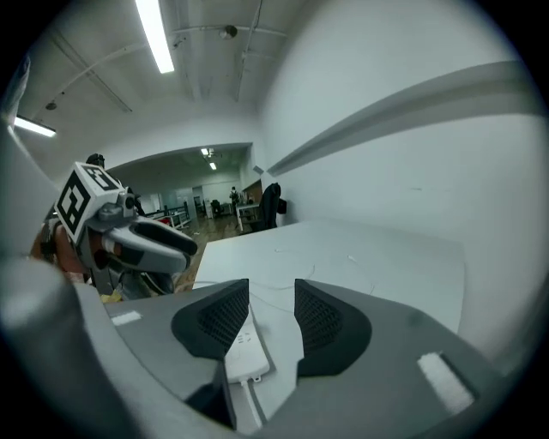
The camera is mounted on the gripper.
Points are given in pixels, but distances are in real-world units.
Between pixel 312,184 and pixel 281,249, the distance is 107 cm.
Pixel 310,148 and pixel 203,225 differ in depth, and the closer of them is pixel 310,148.
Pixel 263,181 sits 274 cm from the camera.
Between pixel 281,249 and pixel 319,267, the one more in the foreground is pixel 319,267.
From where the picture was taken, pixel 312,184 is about 145 cm away.
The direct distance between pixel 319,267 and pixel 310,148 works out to 131 cm.
